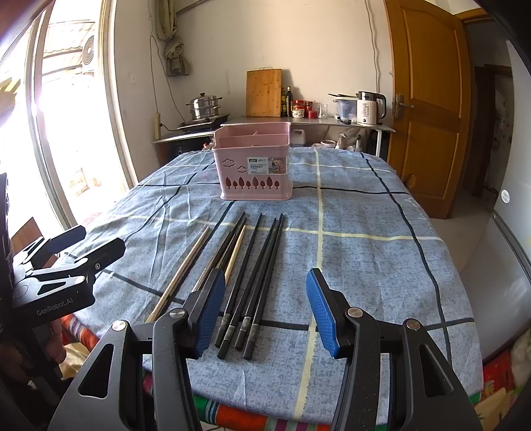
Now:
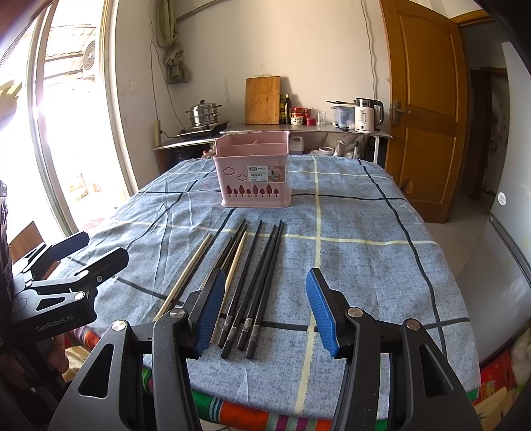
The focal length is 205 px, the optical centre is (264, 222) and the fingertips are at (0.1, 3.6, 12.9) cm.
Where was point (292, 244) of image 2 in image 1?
[293, 238]
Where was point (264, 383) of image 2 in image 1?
[262, 386]
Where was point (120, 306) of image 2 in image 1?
[115, 303]
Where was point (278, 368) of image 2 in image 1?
[277, 370]
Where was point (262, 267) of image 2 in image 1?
[261, 262]
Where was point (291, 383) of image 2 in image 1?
[291, 386]
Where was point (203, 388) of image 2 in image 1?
[198, 390]
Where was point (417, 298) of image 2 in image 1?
[423, 297]
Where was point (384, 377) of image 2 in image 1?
[387, 380]
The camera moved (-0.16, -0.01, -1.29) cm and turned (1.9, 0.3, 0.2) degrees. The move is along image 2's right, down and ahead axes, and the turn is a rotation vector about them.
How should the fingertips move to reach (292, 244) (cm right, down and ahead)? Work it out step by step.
Same point in image 1: (293, 238)
Lens distortion: small
With the camera's turn undone = (293, 238) rotated by (-1.9, -0.3, -0.2) degrees = (292, 245)
Parallax in y = 245 − 244 = 1 px, too small to triangulate
Depth ≈ 30.7 cm
Right of the camera = (x − centre x) × depth ÷ focal length = (292 − 264) × 30.7 ÷ 205 = 4.2 cm
Down from the camera = (y − centre y) × depth ÷ focal length = (244 − 222) × 30.7 ÷ 205 = 3.3 cm
From the fingertips = (right, down, depth) − fingertips = (4.2, 3.3, 30.7) − (0.1, 3.6, 12.9) = (4.1, -0.3, 17.8) cm
Between the fingers? no
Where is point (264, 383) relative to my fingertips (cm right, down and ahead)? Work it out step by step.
Same point in image 1: (262, 386)
Lens distortion: too large to triangulate
Depth ≈ 14.3 cm
Right of the camera ≈ 0.0 cm
Down from the camera ≈ 14.6 cm
From the fingertips = (right, down, depth) − fingertips = (0.0, 14.6, 14.3) − (0.1, 3.6, 12.9) = (-0.1, 11.0, 1.4) cm
Between the fingers? no
